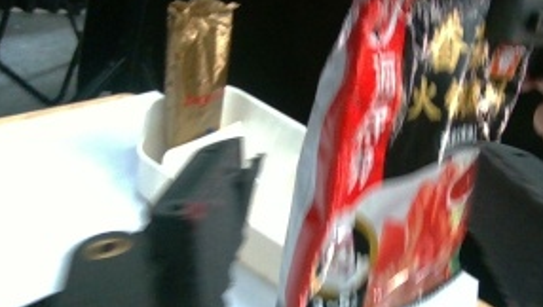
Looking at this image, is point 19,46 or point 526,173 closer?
point 526,173

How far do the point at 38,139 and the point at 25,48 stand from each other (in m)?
1.832

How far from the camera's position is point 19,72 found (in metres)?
1.793

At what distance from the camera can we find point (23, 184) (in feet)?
1.232

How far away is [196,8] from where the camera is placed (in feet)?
1.227

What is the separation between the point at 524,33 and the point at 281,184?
1.047ft

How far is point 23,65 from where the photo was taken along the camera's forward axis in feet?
6.084

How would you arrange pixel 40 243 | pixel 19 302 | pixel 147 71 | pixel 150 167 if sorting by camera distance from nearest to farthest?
pixel 19 302 < pixel 40 243 < pixel 150 167 < pixel 147 71

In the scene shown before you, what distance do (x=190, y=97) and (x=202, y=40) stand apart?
0.171 feet

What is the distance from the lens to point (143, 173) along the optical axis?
388 mm

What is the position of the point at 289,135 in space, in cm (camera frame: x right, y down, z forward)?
(2.1, -2.0, 45.3)

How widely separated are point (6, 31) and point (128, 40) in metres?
1.051

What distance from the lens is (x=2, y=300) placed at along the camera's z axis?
0.283 metres

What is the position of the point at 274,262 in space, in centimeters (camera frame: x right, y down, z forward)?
(0.3, 9.3, 35.1)

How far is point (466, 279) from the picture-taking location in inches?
18.42

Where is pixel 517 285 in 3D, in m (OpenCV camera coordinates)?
(0.051, 0.027, 0.079)

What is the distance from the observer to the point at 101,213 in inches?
14.77

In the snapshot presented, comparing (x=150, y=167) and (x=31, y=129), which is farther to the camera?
(x=31, y=129)

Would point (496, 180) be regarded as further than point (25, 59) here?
No

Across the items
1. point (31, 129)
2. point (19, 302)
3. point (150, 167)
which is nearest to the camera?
point (19, 302)

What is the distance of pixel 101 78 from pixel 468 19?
1.446 m

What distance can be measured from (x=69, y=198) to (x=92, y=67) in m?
1.211

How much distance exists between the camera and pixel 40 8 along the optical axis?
2.390 m
